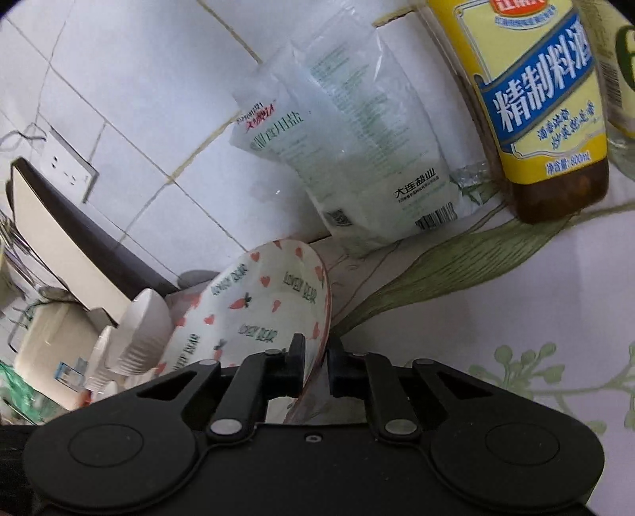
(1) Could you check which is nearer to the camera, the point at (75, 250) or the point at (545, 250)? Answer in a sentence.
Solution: I'd say the point at (545, 250).
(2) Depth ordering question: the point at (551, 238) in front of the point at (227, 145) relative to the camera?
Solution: yes
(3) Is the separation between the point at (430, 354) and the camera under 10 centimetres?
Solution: no
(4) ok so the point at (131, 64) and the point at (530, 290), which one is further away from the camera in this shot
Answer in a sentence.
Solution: It's the point at (131, 64).
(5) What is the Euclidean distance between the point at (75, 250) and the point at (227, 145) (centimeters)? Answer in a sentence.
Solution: The distance is about 31.1 centimetres.
